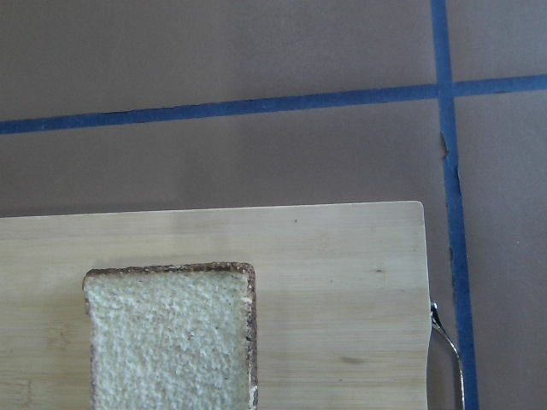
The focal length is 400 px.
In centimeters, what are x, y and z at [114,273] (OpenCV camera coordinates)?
(-10.4, 4.6, 25.7)

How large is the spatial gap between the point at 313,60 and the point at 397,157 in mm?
91

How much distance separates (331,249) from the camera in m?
0.26

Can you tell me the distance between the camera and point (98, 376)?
10.05 inches

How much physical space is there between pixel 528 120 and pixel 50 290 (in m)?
0.34

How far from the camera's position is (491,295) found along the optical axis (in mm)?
260

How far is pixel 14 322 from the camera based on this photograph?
273 millimetres

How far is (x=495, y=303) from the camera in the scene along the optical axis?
0.26 metres

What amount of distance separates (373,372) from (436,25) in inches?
9.38

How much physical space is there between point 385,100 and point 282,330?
6.74 inches

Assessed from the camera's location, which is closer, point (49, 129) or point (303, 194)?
point (303, 194)

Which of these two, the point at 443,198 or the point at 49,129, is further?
the point at 49,129

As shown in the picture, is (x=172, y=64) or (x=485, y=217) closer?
(x=485, y=217)

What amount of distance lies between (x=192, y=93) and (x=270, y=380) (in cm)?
20.5

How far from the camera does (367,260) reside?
0.26 metres

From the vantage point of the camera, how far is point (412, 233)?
0.835ft

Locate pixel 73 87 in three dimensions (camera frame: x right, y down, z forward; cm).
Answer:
(-15.0, -8.7, 29.5)

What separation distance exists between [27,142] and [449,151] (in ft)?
1.00

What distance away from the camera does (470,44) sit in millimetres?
272

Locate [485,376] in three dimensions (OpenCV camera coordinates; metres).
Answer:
(0.137, 0.113, 0.257)

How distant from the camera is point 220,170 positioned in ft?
0.92
